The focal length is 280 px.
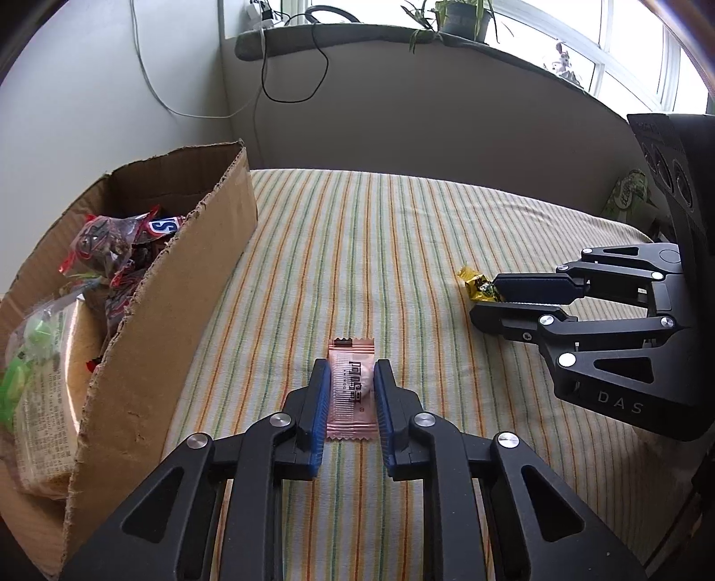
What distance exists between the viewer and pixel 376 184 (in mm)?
234

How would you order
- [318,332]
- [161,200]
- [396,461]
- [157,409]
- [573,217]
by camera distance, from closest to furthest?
[396,461]
[157,409]
[318,332]
[161,200]
[573,217]

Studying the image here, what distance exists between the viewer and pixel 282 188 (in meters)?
0.224

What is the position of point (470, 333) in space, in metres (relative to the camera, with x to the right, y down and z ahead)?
(0.066, 0.020, 0.143)

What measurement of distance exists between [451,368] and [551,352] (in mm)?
52

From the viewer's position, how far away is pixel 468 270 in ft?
0.493

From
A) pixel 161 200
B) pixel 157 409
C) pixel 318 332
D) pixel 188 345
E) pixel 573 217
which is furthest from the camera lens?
pixel 573 217

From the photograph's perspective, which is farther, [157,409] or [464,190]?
[464,190]

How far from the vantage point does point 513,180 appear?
0.580m

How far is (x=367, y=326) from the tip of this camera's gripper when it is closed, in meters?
0.025

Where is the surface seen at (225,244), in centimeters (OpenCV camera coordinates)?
(-7.1, -3.0, 14.0)

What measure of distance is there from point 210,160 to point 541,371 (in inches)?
10.01

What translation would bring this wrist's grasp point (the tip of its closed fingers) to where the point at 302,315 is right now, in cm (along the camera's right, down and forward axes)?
(-2.7, -2.5, 1.6)

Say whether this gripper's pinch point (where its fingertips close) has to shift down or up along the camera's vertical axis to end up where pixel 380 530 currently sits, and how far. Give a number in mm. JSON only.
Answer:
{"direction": "down", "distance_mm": 58}

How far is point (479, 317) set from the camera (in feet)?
0.457

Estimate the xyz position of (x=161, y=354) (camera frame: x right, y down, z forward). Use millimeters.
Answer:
(-77, 23, 90)

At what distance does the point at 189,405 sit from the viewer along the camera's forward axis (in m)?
0.110

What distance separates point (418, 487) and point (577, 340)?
89mm

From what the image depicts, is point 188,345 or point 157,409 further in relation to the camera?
point 188,345

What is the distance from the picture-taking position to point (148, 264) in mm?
112

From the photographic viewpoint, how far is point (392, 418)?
0.263ft

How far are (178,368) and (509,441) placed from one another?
135mm

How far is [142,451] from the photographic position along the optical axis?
0.237ft

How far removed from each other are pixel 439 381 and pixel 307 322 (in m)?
0.075

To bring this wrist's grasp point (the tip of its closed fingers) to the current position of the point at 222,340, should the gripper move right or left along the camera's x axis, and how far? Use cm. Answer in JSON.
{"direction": "left", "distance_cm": 6.9}

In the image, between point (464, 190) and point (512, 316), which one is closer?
point (512, 316)

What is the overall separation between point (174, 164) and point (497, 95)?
635 millimetres
